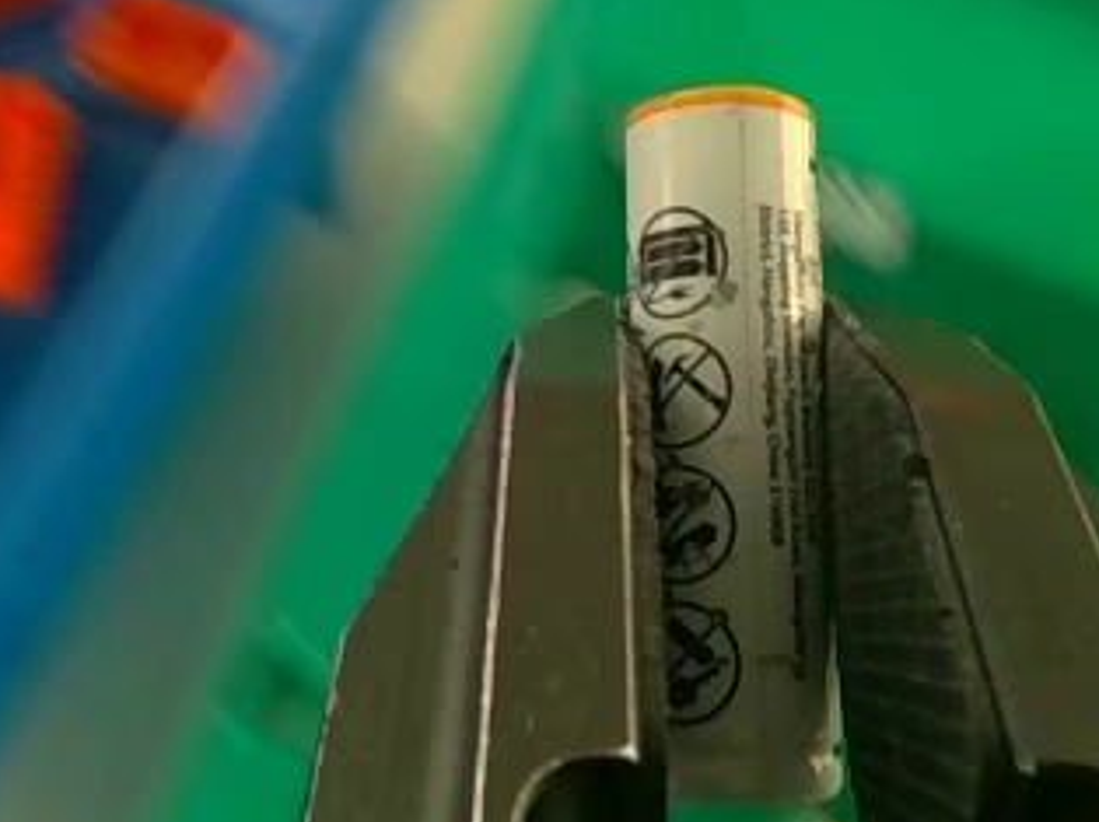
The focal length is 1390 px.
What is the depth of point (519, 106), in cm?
15.8
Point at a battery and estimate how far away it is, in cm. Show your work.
Pixel: (719, 438)
Edges: (718, 88), (744, 801)
Apparent size = sqrt((744 - 718)**2 + (801 - 88)**2) = 713 px
Physical size ~ 4.7 cm
Distance from the camera = focal length * physical size / apparent size = 1390 * 4.7 / 713 = 9.2 cm
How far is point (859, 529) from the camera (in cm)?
7.9
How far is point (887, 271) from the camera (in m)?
0.19
